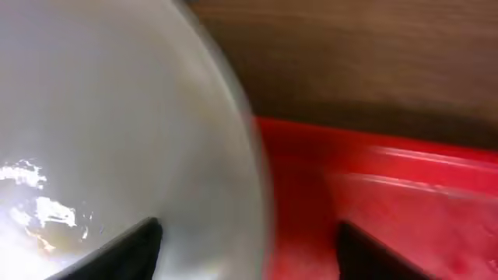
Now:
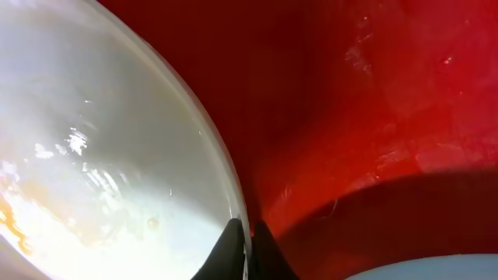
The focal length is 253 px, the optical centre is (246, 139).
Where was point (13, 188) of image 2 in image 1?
out of view
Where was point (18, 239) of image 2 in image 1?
out of view
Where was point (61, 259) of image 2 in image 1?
out of view
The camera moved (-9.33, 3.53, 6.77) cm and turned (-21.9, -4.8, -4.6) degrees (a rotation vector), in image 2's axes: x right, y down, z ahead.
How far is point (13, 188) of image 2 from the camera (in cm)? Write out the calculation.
In image 1: out of view, so can't triangulate
Depth by eye ~ 12.3 cm
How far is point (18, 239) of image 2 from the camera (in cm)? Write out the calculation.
In image 1: out of view, so can't triangulate
Depth by eye ~ 13.6 cm
